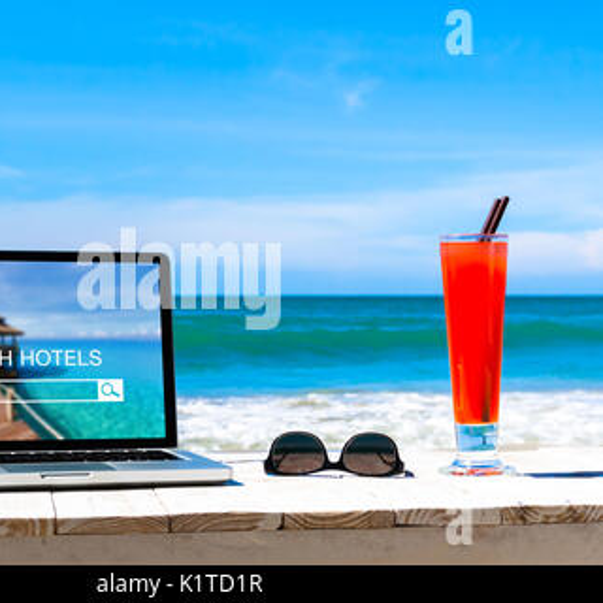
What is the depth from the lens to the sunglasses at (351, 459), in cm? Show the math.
Opposite edges: (263, 462), (405, 464)
Real size across the line of sight ≈ 19.1 cm
Apparent size = sqrt((405 - 263)^2 + (464 - 462)^2) = 142 px
Focal length ≈ 1220 px
Distance = focal length * real size / apparent size = 1220 * 19.1 / 142 = 164.1 cm
